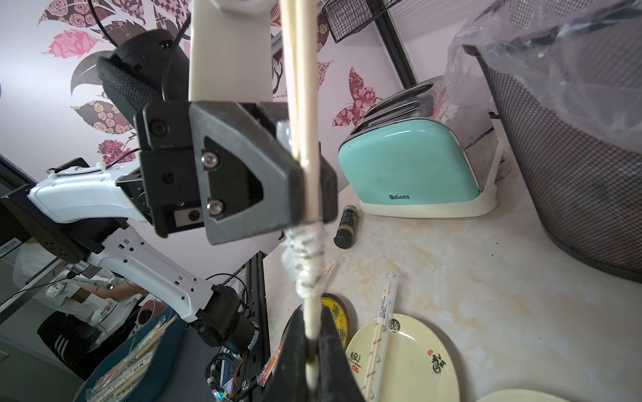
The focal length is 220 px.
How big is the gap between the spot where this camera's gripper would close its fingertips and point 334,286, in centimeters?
40.8

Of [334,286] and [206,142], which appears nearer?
[206,142]

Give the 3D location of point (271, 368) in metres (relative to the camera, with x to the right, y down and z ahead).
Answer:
(-0.073, 0.285, 0.393)

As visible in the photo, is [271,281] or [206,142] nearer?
[206,142]

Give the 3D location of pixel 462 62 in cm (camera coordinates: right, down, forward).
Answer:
(16.5, -13.5, 24.7)

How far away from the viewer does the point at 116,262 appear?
355mm

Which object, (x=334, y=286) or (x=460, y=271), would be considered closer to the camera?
(x=460, y=271)

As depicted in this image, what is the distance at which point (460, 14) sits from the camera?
50.7 centimetres

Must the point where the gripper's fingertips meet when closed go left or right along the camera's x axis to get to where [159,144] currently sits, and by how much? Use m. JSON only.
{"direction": "left", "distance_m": 0.075}

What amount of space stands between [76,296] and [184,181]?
1419 mm

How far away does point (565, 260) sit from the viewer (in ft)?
0.91

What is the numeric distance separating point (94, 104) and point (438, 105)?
0.79m

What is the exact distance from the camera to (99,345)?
112.5cm

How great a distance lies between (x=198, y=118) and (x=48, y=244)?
404mm

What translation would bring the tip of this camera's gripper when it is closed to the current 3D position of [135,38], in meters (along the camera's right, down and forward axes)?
(-0.123, -0.150, 0.059)

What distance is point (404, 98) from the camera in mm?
449

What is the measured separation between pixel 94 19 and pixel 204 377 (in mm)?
804

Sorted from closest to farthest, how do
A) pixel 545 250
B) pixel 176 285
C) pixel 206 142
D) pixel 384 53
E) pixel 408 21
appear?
pixel 206 142 → pixel 545 250 → pixel 176 285 → pixel 408 21 → pixel 384 53

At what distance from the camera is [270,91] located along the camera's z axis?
5.38 inches

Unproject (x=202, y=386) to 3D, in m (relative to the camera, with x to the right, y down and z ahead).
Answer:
(-0.245, 0.396, 0.497)

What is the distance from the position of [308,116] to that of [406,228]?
460mm

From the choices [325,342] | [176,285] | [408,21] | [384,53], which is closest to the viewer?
[325,342]

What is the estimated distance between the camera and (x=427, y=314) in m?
0.33

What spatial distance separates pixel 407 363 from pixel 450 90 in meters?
0.33

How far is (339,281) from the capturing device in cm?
47.8

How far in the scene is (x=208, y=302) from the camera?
432 mm

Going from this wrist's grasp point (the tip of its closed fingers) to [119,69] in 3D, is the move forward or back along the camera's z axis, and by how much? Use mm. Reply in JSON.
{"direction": "forward", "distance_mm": 64}
